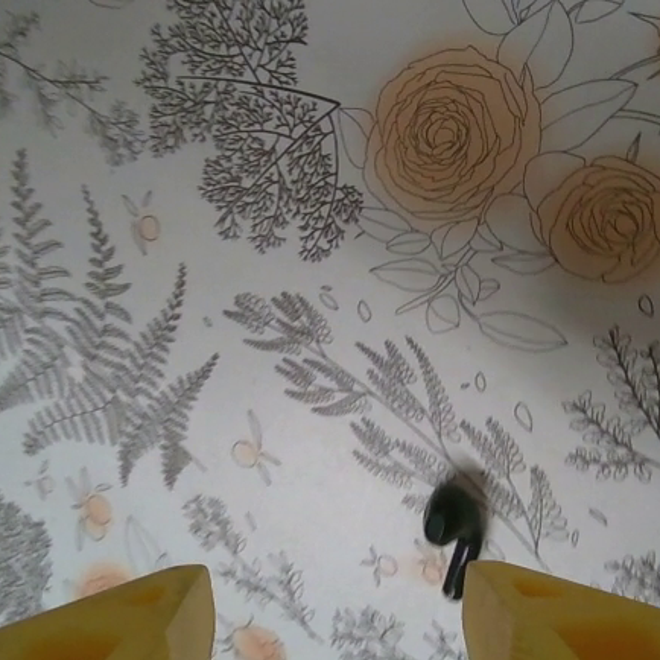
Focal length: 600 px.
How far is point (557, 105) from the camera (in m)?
0.130
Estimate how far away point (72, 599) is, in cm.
22.1
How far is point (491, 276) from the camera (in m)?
0.141
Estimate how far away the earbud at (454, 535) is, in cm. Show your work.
Real size ~ 3.0 cm
Opposite edges: (454, 485), (454, 599)
Size in the image = 599 - 485 = 114 px
Depth = focal length * real size / size in the image = 600 * 3.0 / 114 = 15.8 cm
